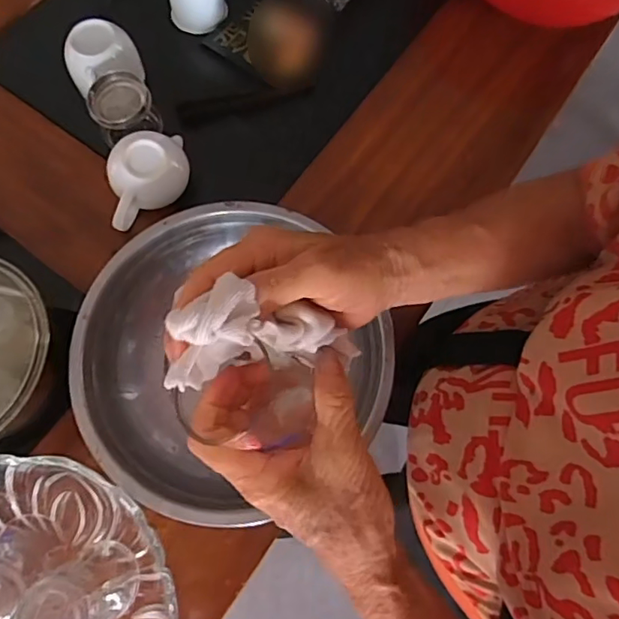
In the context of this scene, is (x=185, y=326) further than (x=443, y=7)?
No

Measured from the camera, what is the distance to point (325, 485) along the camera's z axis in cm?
27.5

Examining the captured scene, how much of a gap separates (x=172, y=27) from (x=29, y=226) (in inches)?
11.55

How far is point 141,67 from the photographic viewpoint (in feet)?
1.86

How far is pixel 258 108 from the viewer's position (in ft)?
1.97

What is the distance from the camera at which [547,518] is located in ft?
1.06

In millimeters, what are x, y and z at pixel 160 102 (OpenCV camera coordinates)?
(-161, -226, 569)

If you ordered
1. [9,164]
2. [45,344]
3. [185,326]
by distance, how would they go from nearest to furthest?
[185,326]
[45,344]
[9,164]

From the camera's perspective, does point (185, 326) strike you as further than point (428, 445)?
No

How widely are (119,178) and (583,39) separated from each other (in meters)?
0.56

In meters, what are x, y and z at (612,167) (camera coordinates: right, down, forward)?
(0.193, -0.091, 0.340)

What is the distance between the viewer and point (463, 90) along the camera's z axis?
610 mm

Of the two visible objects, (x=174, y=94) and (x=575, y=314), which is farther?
(x=174, y=94)

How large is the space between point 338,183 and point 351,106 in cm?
11.8

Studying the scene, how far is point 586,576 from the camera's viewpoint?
27.9cm

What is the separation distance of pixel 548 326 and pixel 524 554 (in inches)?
5.22

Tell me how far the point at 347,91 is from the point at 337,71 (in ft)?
0.08

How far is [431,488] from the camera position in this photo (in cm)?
42.5

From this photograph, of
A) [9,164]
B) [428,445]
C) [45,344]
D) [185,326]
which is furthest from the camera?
[9,164]

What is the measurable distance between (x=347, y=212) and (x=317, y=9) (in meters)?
0.25

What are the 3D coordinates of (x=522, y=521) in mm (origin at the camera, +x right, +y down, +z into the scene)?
(127, 124, 337)

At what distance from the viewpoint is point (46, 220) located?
56.2 cm

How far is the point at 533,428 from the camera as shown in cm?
34.6
